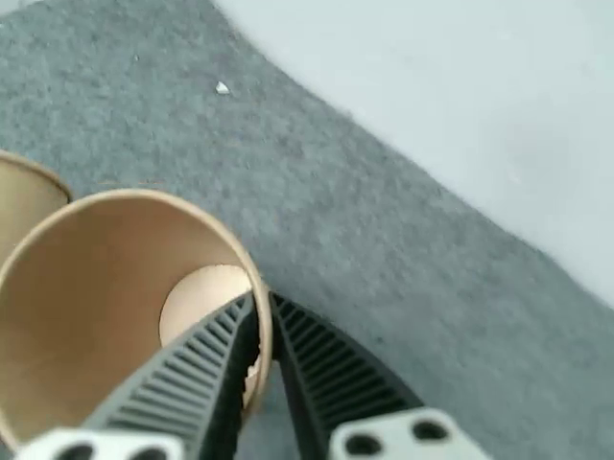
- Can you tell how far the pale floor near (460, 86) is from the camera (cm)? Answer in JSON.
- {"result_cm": 25.2}
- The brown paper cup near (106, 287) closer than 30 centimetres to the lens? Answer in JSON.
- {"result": true}
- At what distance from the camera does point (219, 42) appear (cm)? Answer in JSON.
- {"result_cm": 28.6}
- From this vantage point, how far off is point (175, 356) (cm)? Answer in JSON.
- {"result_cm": 9.6}
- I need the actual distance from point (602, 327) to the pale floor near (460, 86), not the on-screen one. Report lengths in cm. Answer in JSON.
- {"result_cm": 16.2}
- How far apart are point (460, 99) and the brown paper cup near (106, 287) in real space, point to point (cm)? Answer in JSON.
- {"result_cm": 21.6}
